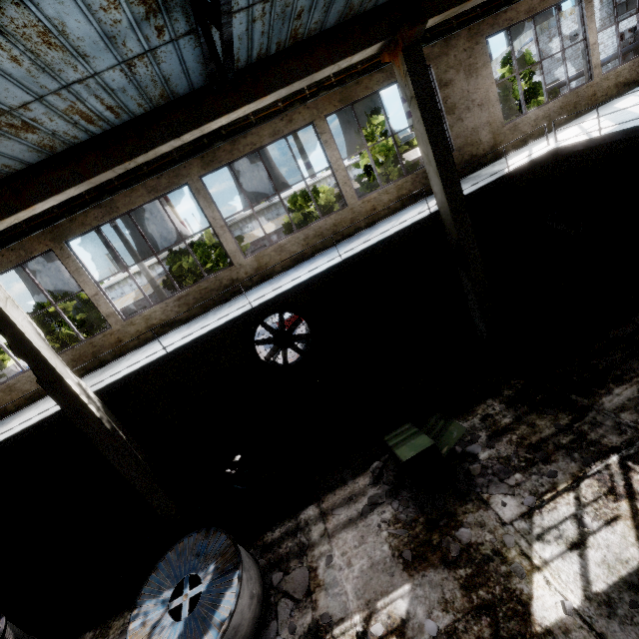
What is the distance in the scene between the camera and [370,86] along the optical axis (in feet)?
31.3

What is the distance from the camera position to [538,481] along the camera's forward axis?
5.45 meters

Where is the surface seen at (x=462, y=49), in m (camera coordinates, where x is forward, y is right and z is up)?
(9.86, 4.42, 8.33)

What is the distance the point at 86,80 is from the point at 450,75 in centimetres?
988

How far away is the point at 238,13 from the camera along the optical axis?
6566 millimetres

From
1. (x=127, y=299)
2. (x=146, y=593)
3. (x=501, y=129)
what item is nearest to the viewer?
(x=146, y=593)

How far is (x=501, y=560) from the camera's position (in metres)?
4.74

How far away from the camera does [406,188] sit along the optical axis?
34.7 feet

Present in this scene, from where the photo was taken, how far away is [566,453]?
18.5 ft

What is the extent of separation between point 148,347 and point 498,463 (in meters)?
9.23

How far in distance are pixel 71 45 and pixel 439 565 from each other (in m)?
10.4

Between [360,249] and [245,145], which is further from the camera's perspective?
[245,145]

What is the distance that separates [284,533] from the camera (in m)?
6.73

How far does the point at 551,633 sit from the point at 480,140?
40.2 feet

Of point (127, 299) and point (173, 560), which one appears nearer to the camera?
point (173, 560)

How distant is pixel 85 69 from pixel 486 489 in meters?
10.7

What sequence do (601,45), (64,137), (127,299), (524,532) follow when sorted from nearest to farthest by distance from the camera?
(524,532)
(64,137)
(127,299)
(601,45)

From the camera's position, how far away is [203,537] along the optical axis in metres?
6.04

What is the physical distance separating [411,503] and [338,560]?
1672 mm

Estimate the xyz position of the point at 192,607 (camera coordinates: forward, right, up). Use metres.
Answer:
(5.74, -2.29, -5.17)

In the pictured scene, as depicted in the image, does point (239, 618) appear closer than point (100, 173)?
Yes

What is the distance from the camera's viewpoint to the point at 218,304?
10148 millimetres

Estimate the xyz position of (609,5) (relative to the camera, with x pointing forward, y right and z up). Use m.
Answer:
(33.47, 30.38, 32.89)
